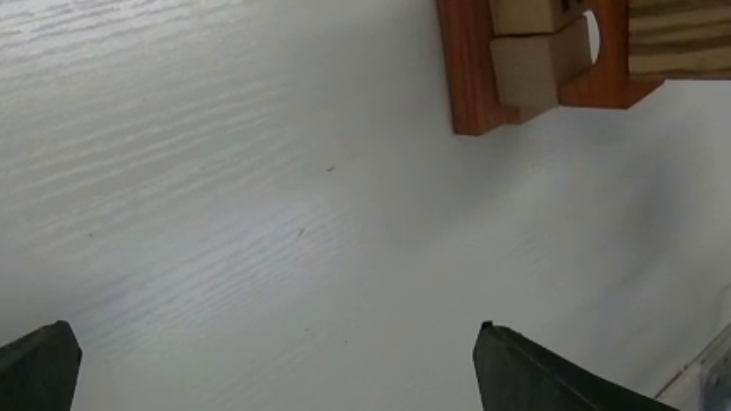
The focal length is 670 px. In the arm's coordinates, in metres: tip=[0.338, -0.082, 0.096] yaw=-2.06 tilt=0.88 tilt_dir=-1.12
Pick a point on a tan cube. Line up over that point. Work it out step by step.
Tan cube: pixel (533, 65)
Going straight down, the gripper lands at: (120, 271)
Error right in the picture ≈ 0.170 m
Error up in the picture ≈ 0.071 m
Picture right, in the arm's axes = (cos(yaw), sin(yaw)) = (cos(-2.06), sin(-2.06)) = (-0.470, -0.883)
Picture up, in the arm's axes = (-sin(yaw), cos(yaw)) = (0.883, -0.470)
Move = error right × picture right + error up × picture up = 0.170 × (-0.470, -0.883) + 0.071 × (0.883, -0.470) = (-0.017, -0.183) m
New position = tip + move = (0.338, -0.082) + (-0.017, -0.183) = (0.321, -0.265) m
Distance to move = √((-0.017)² + (-0.183)²) = 0.184 m
Already lined up (within 0.02 m)? 0.184 ≥ 0.02, so no
